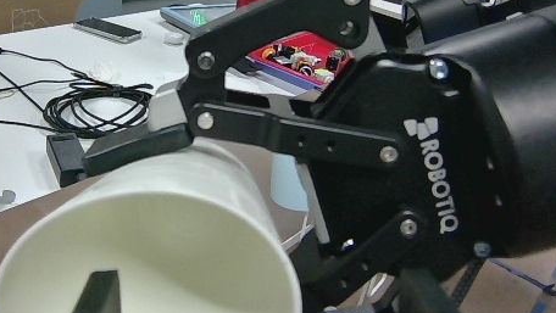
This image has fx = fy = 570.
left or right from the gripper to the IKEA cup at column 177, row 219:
left
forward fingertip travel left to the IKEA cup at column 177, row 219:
7 mm
